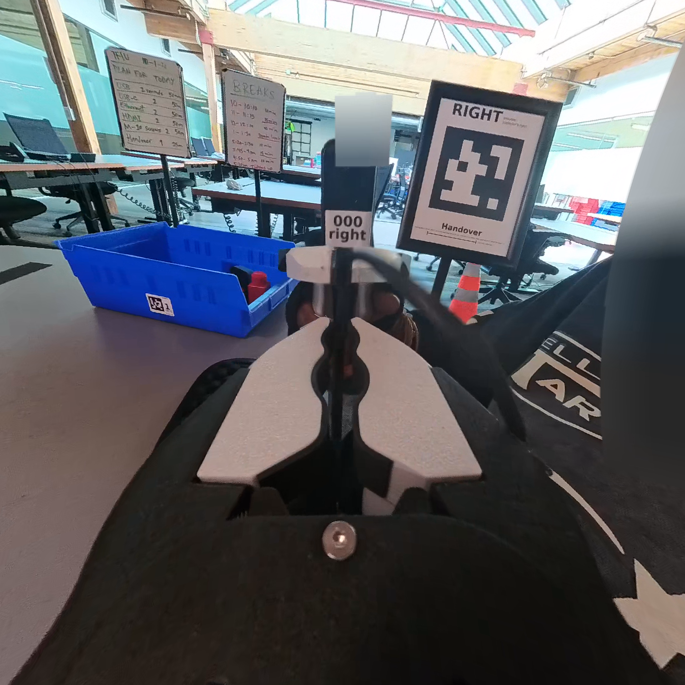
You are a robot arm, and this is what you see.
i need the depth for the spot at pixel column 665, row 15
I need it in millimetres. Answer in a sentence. The camera sees the spot at pixel column 665, row 15 at a depth of 3400 millimetres.
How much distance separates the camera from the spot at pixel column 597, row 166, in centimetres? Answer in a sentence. The distance from the camera to the spot at pixel column 597, row 166 is 439.9 centimetres.
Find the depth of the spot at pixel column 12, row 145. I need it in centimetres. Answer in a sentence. Measured from the camera, the spot at pixel column 12, row 145 is 184.9 centimetres away.
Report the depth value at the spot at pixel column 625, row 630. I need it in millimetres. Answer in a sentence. In this image, the depth of the spot at pixel column 625, row 630 is roughly 43 millimetres.
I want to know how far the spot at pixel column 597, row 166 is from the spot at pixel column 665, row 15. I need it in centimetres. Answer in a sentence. The straight-line distance between the spot at pixel column 597, row 166 and the spot at pixel column 665, row 15 is 154.3 centimetres.
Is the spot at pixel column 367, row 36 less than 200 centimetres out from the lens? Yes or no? No
